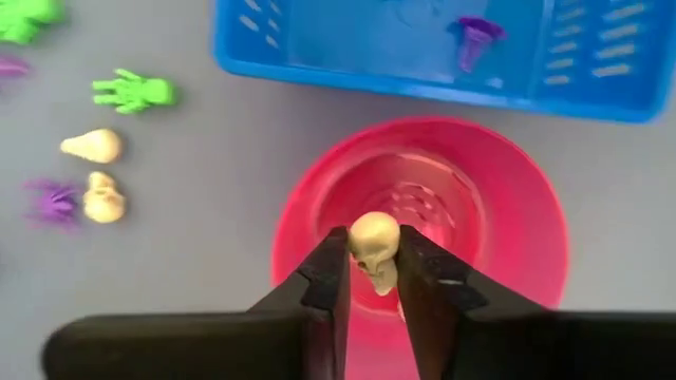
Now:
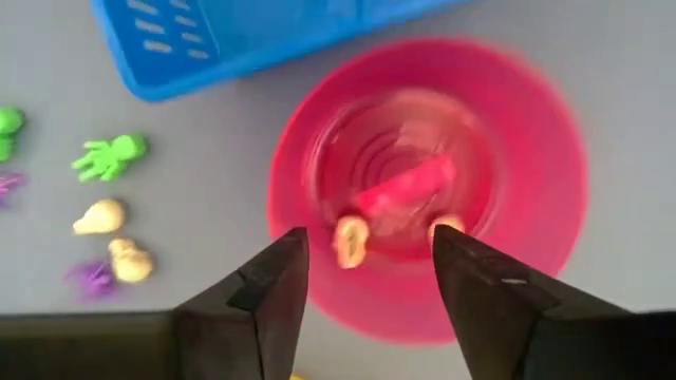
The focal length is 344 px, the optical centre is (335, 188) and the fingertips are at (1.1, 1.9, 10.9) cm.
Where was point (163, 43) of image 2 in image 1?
[253, 23]
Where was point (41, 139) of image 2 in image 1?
[68, 42]
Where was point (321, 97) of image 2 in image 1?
[375, 135]
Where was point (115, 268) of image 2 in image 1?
[85, 201]
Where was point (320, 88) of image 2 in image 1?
[382, 128]
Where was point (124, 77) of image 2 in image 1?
[215, 39]
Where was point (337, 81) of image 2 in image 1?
[394, 128]
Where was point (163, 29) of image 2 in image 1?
[260, 9]
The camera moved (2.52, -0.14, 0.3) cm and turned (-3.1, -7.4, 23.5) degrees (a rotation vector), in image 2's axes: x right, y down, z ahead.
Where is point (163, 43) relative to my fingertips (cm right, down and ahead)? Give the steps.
Match in image 1: (253, 23)
Lens distortion: small
With the camera's turn undone = (253, 23) rotated by (3.1, 7.4, -23.5) degrees = (235, 44)
Shift in x = 235 - 163 = 72 px
Pixels from centre = 235 - 335 = -100 px
Depth = (focal length × move right - pixels from centre × move ahead) / shift = (344 × 2.52 - (-100) × 0.3) / 72 = (866.88 - (-30)) / 72 = 896.88 / 72 = 12.5 cm
Right of the camera = (x - centre x) × depth / focal length = (163 - 335) × 12.5 / 344 = -6.2 cm
Down from the camera = (y - centre y) × depth / focal length = (43 - 188) × 12.5 / 344 = -5.3 cm
Offset = (right, down, depth) - fingertips = (-6.2, -5.3, 12.5) - (1.1, 1.9, 10.9) = (-7.3, -7.2, 1.6) cm
If I closed now, would that point be between the fingertips? no
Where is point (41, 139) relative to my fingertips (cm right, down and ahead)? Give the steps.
Match in image 1: (68, 42)
Lens distortion: small
With the camera's turn undone = (68, 42) rotated by (3.1, 7.4, -23.5) degrees = (94, 137)
Shift in x = 94 - 41 = 53 px
Pixels from centre = 94 - 335 = -241 px
Depth = (focal length × move right - pixels from centre × move ahead) / shift = (344 × 2.52 - (-241) × 0.3) / 53 = (866.88 - (-72.3)) / 53 = 939.18 / 53 = 17.7 cm
Right of the camera ≈ -15.4 cm
Down from the camera ≈ -2.6 cm
Offset = (right, down, depth) - fingertips = (-15.4, -2.6, 17.7) - (1.1, 1.9, 10.9) = (-16.5, -4.5, 6.8) cm
If I closed now, would that point be between the fingertips? no
